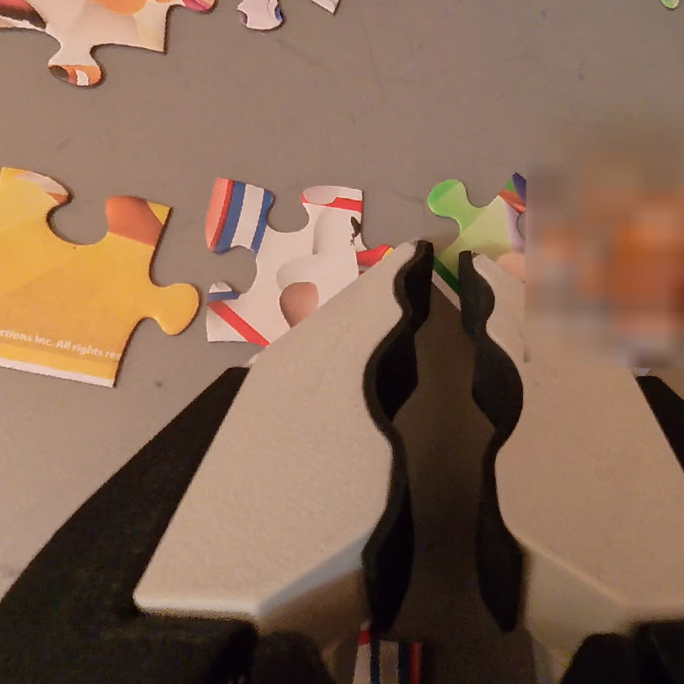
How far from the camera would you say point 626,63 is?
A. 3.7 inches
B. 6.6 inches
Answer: B
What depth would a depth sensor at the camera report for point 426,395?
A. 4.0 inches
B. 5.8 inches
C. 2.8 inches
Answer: B
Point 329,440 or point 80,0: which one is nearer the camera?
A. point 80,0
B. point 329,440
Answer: B
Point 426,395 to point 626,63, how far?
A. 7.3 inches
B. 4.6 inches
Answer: B
